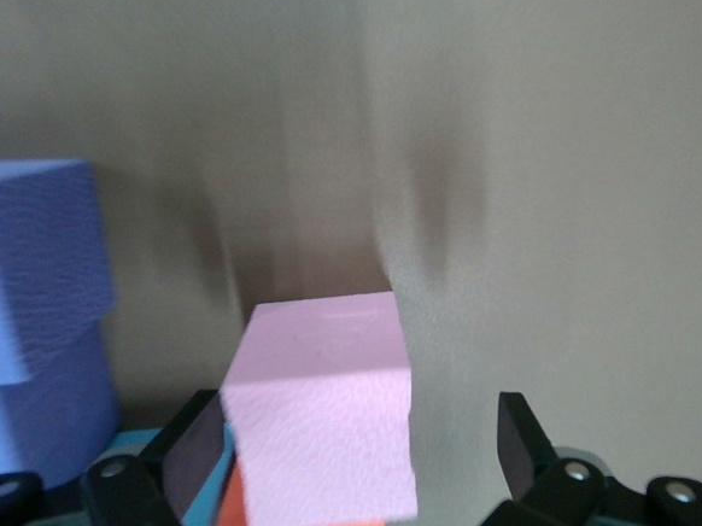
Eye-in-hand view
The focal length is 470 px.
the pink block at 317,384 camera depth: 13 centimeters
the purple block at 54,269 from fingertips, gripper axes: 10 centimeters to the left, 5 centimeters up, 1 centimeter back
sideways move to the pink block at 317,384: 1 centimeter to the left
Cam-frame fingertip up/down to face the pink block at 317,384: up
